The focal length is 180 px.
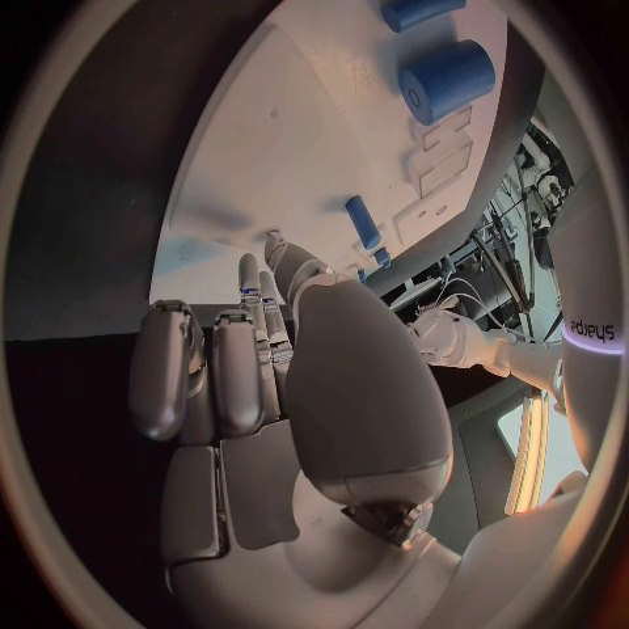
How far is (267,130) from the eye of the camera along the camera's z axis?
0.077 meters

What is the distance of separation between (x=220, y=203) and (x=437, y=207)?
0.283 meters

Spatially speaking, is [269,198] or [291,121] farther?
[269,198]

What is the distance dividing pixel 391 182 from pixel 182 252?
210mm

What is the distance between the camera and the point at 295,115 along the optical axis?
0.249ft

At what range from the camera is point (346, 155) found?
0.366ft

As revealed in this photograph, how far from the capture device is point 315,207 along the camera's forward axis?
0.148 m

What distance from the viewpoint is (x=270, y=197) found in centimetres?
12.0

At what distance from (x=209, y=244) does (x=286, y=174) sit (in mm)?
85

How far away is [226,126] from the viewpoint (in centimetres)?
6.5

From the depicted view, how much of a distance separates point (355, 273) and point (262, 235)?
0.234m

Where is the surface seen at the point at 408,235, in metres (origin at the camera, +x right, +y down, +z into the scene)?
(0.171, -0.110, 0.267)

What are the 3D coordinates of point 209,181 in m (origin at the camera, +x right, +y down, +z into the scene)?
(-0.062, -0.066, 0.087)

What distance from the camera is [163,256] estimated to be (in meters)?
0.123

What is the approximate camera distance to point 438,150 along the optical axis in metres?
0.105

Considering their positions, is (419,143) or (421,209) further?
(421,209)

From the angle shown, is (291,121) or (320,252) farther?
(320,252)

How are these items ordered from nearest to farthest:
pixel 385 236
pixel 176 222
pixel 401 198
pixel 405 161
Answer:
pixel 176 222 → pixel 405 161 → pixel 401 198 → pixel 385 236

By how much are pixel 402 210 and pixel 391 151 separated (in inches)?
4.00

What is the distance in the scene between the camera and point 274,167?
0.327 feet

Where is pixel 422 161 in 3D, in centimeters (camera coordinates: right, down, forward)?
(10.5, -11.3, 12.0)

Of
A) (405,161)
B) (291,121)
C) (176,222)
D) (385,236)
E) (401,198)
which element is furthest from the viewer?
(385,236)

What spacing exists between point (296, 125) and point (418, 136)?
10.6 centimetres
